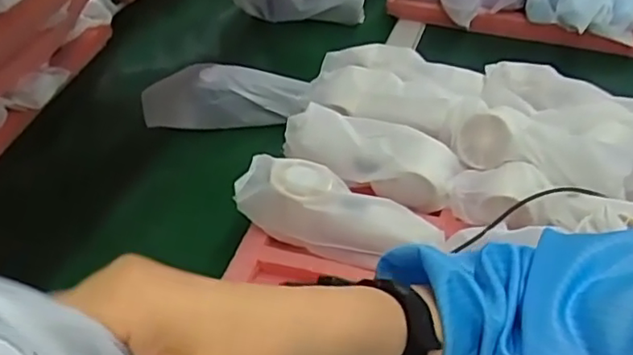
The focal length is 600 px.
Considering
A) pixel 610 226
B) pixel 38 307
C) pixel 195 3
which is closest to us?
pixel 38 307

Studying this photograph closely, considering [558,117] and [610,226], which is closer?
[610,226]

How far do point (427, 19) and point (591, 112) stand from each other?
1.146 ft

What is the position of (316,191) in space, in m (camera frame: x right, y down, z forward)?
(0.000, 0.012, 0.502)

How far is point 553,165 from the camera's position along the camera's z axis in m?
0.531

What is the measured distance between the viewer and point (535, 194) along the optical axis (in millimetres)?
506

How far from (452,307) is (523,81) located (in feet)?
1.220

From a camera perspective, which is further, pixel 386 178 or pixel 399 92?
pixel 399 92

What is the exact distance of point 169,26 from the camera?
109.0 centimetres

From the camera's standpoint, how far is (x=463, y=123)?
595 millimetres

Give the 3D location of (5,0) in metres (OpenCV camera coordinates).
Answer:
(-0.307, -0.174, 0.621)

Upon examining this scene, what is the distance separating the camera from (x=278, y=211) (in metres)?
0.510

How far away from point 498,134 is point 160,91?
36.6 cm

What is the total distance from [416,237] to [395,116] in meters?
0.144

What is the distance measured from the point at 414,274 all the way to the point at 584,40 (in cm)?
58.0

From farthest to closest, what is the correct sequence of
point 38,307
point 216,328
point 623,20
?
1. point 623,20
2. point 216,328
3. point 38,307

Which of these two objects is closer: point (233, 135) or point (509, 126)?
point (509, 126)

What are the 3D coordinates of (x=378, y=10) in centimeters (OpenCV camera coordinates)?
(9.5, -25.2, 92.8)

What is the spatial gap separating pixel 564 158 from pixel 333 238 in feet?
0.712

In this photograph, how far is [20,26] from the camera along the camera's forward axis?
656 millimetres

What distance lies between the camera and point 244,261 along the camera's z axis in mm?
520

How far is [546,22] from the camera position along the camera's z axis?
2.747 feet

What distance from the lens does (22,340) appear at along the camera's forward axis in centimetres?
18.5
